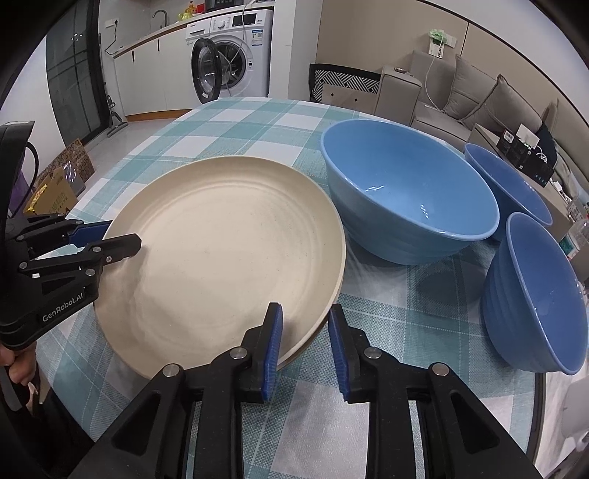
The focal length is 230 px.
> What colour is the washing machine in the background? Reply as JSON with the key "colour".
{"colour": "white"}
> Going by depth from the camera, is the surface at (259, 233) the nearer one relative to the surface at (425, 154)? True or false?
True
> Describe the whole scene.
Several robot grippers reach over a table with a checked cloth, and one of them holds the edge of a large, round, shallow dish. Some bowls sit on the right side of the table. Behind it there is a front-loading washing machine and a sofa with cushions.
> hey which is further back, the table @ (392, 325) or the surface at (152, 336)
The table @ (392, 325)
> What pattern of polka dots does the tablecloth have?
The tablecloth has a checked pattern, not polka dots.
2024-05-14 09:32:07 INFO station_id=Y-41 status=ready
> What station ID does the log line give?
The log line gives the station ID as Y-41.
